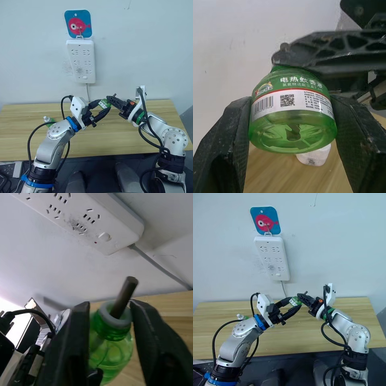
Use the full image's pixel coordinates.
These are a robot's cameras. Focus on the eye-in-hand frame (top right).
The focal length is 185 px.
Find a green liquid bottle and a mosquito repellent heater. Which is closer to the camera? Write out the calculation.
Green liquid bottle: pixel (292, 116), depth ≈ 7.4 cm
Mosquito repellent heater: pixel (314, 155), depth ≈ 32.4 cm
Compare the depths: 7.4 < 32.4
Closer to the camera: green liquid bottle
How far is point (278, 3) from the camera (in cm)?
36.0
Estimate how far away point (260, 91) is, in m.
0.09
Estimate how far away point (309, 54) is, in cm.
9.7
